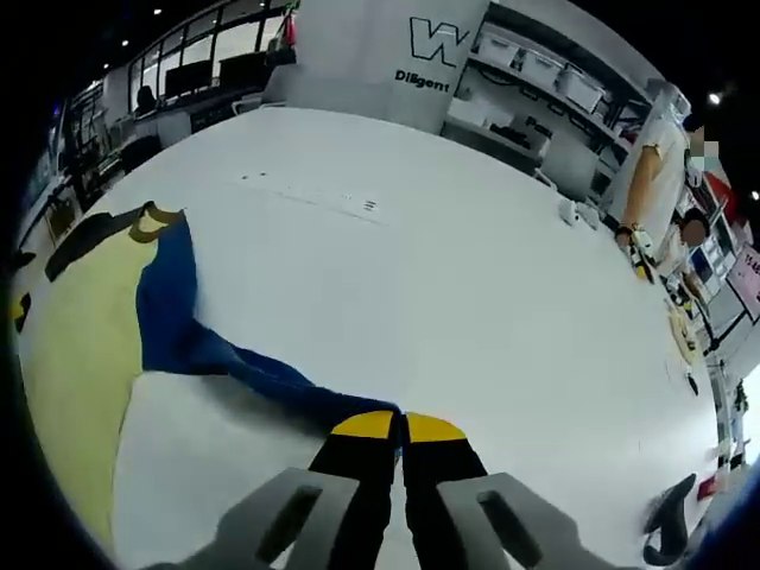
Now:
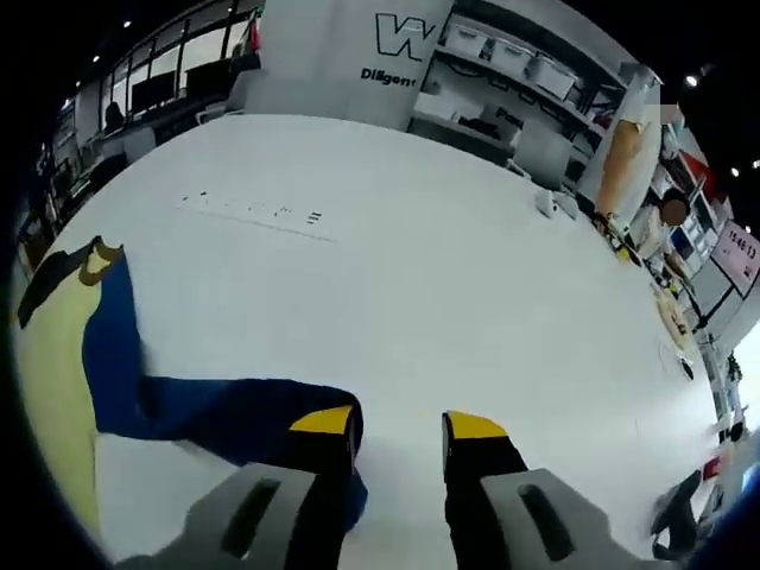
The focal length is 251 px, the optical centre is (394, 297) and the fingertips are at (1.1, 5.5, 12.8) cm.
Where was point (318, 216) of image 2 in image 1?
[373, 204]
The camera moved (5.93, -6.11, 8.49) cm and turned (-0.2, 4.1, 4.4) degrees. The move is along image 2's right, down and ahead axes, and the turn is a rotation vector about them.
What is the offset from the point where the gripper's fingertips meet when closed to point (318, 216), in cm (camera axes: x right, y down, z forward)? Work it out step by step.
In image 1: (373, 204)
Lens distortion: too large to triangulate
Estimated depth ≈ 29.2 cm
Right of the camera ≈ -9.4 cm
Down from the camera ≈ -10.1 cm
From the fingertips = (right, down, depth) - fingertips = (-9.4, -10.1, 29.2) - (1.1, 5.5, 12.8) = (-10.5, -15.6, 16.4) cm
Would closing now pinch that exact spot? no
